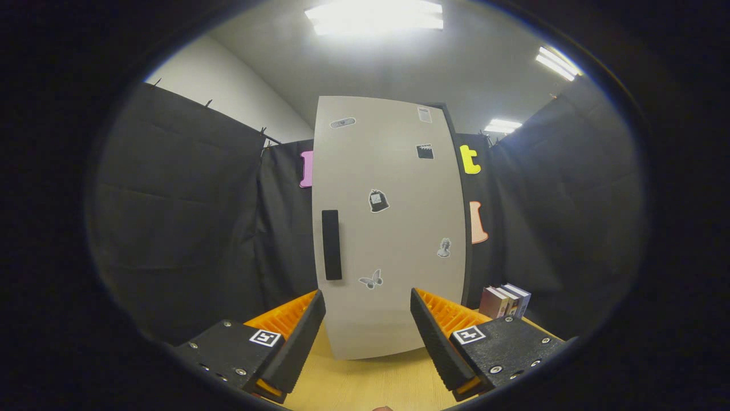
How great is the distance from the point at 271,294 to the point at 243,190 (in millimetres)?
727

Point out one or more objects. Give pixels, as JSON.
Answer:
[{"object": "cabinet", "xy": [391, 228]}, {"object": "dark handle", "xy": [331, 244]}, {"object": "desk", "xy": [365, 382]}]

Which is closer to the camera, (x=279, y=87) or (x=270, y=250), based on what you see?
(x=270, y=250)

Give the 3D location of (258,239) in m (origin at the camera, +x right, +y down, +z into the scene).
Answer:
(-0.655, 0.179, 0.953)

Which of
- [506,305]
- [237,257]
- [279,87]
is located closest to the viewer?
[506,305]

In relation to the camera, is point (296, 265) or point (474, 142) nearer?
point (296, 265)

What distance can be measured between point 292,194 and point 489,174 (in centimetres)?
136.2

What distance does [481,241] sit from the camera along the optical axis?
1.02m

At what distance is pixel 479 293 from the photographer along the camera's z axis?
941 mm

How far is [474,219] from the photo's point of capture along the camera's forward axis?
3.509 ft

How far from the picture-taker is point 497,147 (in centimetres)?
108.4

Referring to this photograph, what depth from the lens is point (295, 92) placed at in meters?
1.60

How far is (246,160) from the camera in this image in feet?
3.26

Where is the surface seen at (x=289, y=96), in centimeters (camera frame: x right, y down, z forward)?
(-95.9, -159.3, 165.2)

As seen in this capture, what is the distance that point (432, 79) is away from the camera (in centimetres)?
147.2

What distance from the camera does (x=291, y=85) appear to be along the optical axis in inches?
57.47

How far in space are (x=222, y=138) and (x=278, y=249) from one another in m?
0.84

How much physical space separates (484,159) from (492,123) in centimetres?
191.6
